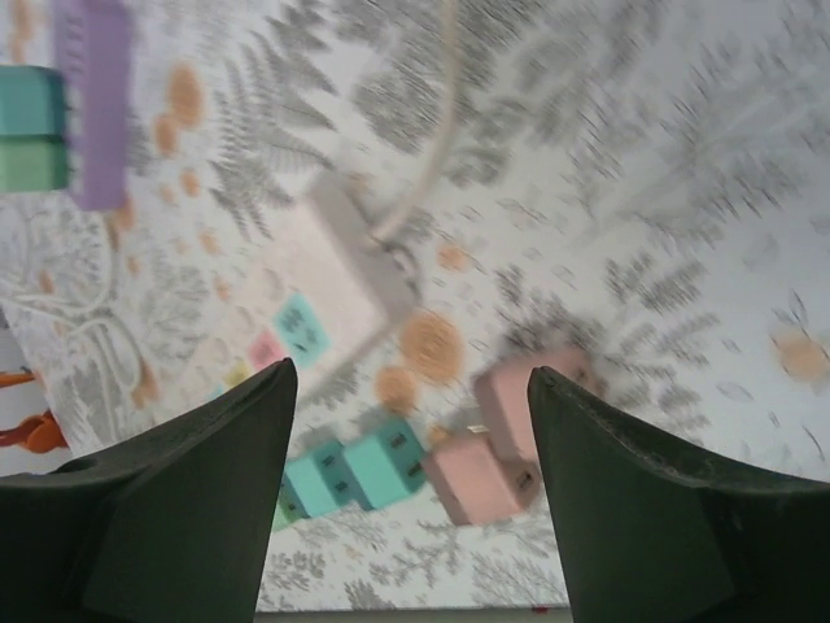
Prompt: The white power strip at pixel [320, 297] is not as close as the purple socket strip at pixel [94, 29] to which side edge of the photo, right or left?
Response: Left

Prompt: If the photo were flipped upside down, which of the white power strip at pixel [320, 297] or the purple socket strip at pixel [94, 29] would end up nearer the top edge?
Response: The white power strip

Prompt: An arrow in the image starts at the teal plug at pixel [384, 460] and ends at the purple socket strip at pixel [94, 29]. Ignoring vertical movement, which way does it point, right or left?
Response: Left

Prompt: Which side of the gripper, from the camera's view, would an incorrect description put the white power strip at pixel [320, 297] on, left or right?
Response: Right

